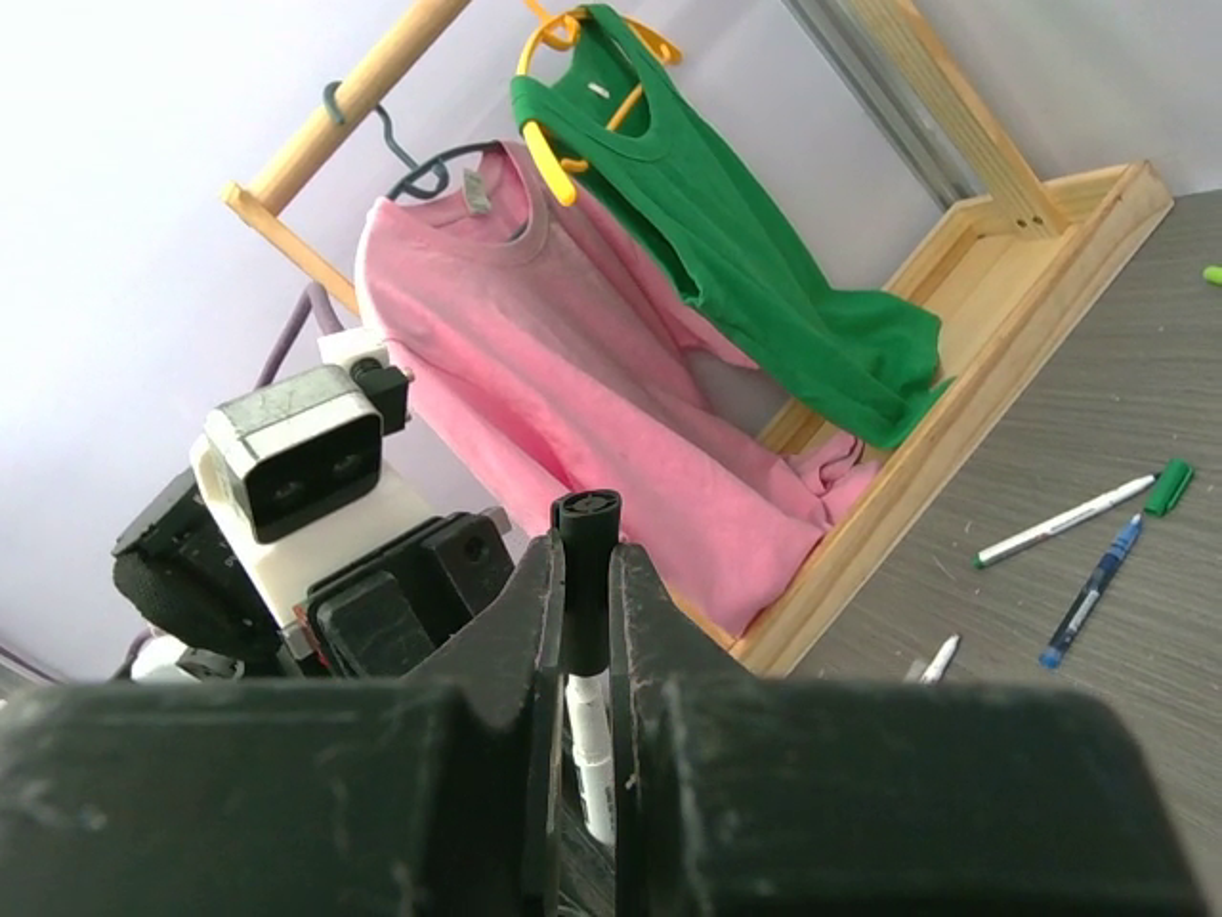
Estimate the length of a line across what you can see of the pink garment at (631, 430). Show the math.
Physical size: about 43.1 cm
Opposite edges: (382, 200), (789, 575)
Size in pixels = sqrt((789 - 382)^2 + (575 - 200)^2) = 553 px
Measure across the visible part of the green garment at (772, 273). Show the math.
Physical size: about 41.6 cm
Opposite edges: (565, 75), (922, 415)
Size in pixels = sqrt((922 - 565)^2 + (415 - 75)^2) = 493 px
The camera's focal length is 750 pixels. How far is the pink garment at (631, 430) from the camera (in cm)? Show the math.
Depth = focal length * physical size / size in pixels = 750 * 43.1 / 553 = 58.5 cm
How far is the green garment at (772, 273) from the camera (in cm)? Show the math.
Depth = focal length * physical size / size in pixels = 750 * 41.6 / 493 = 63.3 cm
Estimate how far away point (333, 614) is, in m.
0.204
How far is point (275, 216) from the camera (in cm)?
56.7
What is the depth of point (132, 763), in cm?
3.2
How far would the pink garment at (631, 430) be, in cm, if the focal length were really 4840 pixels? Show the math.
Depth = focal length * physical size / size in pixels = 4840 * 43.1 / 553 = 377.2 cm
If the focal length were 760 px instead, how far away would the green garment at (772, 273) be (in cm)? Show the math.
Depth = focal length * physical size / size in pixels = 760 * 41.6 / 493 = 64.1 cm
